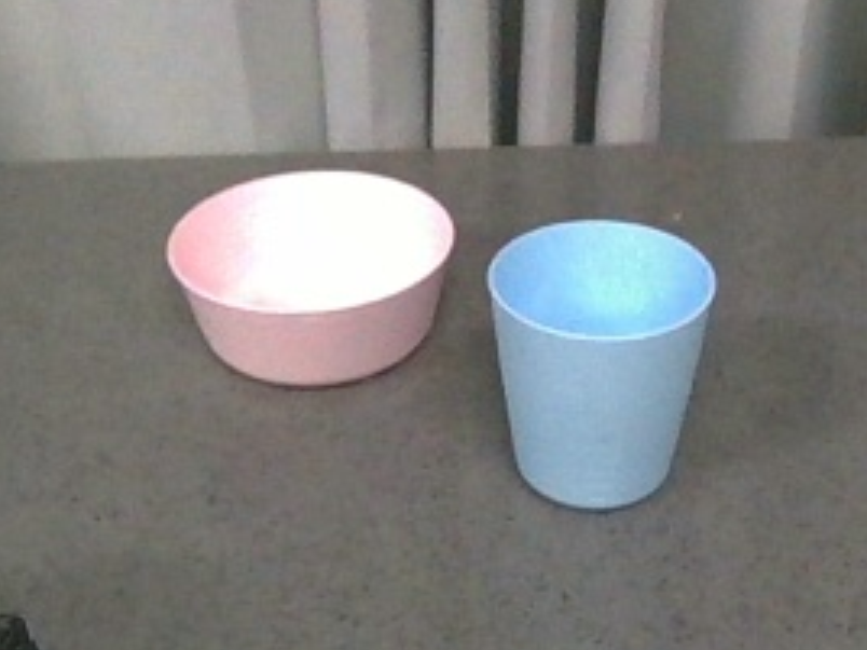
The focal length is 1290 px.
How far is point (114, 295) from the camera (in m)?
0.584
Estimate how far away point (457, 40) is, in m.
0.673
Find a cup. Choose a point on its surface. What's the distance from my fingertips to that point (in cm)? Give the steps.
Where the fingertips would meet: at (561, 644), depth: about 10.0 cm
Cup: at (600, 299), depth: about 46.9 cm
Forward = object depth - fingertip depth = 46.9 - 10.0 = 36.9 cm
Right of the fingertips: about 4.3 cm
Down from the fingertips: about -4.3 cm
Distance = sqrt(forward^2 + right^2 + down^2) = sqrt(36.9^2 + 4.3^2 + (-4.3)^2) = 37.4 cm
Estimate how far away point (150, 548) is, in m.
0.443
